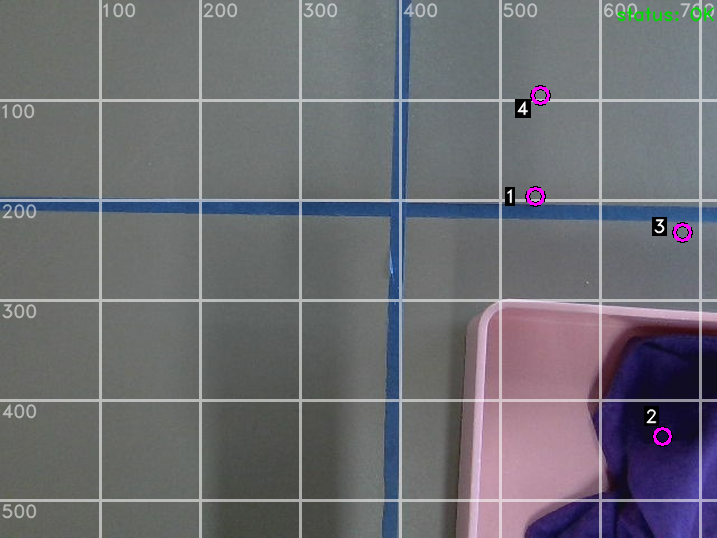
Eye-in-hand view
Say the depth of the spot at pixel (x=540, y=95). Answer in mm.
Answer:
Approximately 357 mm
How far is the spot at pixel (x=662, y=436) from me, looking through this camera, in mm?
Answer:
Approximately 319 mm
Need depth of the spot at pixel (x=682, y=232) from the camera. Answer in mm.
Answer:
Approximately 346 mm
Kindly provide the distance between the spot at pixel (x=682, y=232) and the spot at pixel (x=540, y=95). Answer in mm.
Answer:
Approximately 132 mm
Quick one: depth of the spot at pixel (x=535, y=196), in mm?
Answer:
Approximately 353 mm
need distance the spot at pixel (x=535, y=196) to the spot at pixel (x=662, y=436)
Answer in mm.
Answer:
Approximately 170 mm
